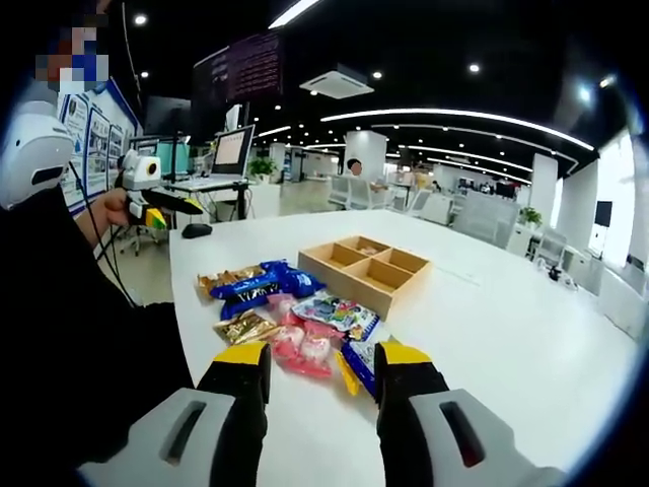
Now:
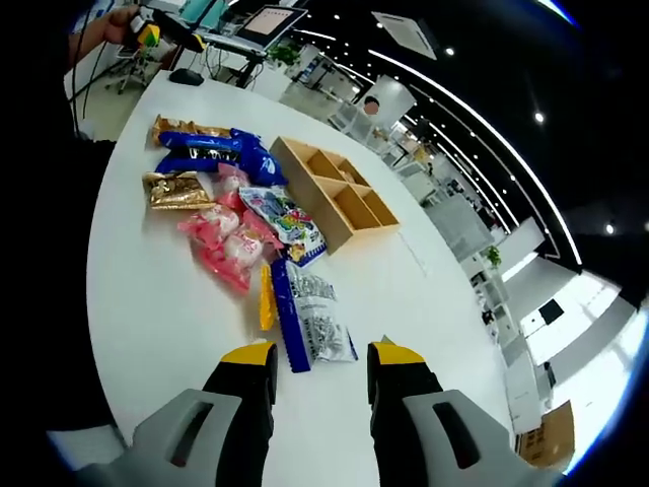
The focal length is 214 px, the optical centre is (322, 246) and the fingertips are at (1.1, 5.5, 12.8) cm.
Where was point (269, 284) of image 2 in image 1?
[344, 364]
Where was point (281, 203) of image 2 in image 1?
[328, 303]
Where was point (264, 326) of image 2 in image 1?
[353, 393]
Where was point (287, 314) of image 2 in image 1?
[366, 377]
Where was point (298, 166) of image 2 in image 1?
[325, 268]
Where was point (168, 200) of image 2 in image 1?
[244, 338]
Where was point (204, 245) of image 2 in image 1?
[286, 358]
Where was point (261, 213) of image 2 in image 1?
[317, 318]
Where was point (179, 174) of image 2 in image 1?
[241, 315]
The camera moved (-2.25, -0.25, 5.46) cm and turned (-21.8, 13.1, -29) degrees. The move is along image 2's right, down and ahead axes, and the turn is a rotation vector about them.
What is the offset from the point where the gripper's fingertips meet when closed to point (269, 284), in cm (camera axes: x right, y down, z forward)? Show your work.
Same point in image 1: (344, 364)
Lens distortion: too large to triangulate
Depth by eye ~ 16.0 cm
Right of the camera = (x - centre x) * depth / focal length = (269 - 322) * 16.0 / 214 = -4.0 cm
Down from the camera = (y - centre y) * depth / focal length = (284 - 246) * 16.0 / 214 = 2.8 cm
From the fingertips = (right, down, depth) - fingertips = (-4.0, 2.8, 16.0) - (1.1, 5.5, 12.8) = (-5.1, -2.7, 3.2) cm
Between the fingers? no
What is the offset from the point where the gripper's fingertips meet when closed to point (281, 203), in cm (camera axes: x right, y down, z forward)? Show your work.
Same point in image 1: (328, 303)
Lens distortion: small
With the camera's turn undone = (328, 303) rotated by (21.8, -13.1, 29) degrees = (272, 207)
Parallax in x = 272 - 281 = -9 px, too small to triangulate
Depth by eye ~ 24.8 cm
Right of the camera ~ -4.9 cm
Down from the camera ~ -5.1 cm
From the fingertips = (right, down, depth) - fingertips = (-4.9, -5.1, 24.8) - (1.1, 5.5, 12.8) = (-6.0, -10.6, 12.0) cm
Between the fingers? no
